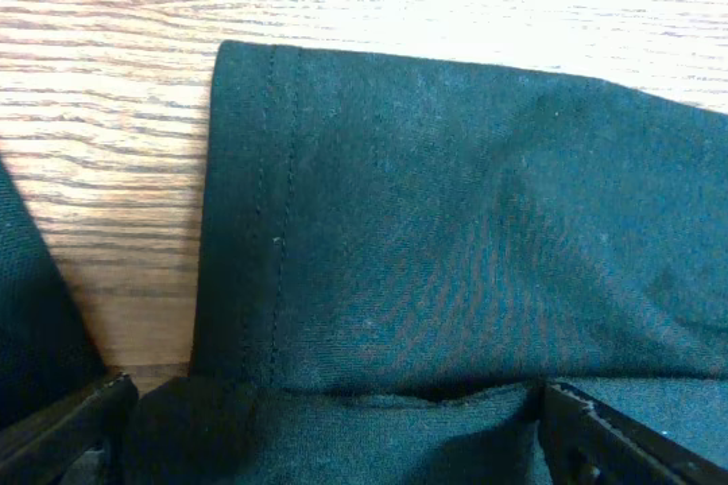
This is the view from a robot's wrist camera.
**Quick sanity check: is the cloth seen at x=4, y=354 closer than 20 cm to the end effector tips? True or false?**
true

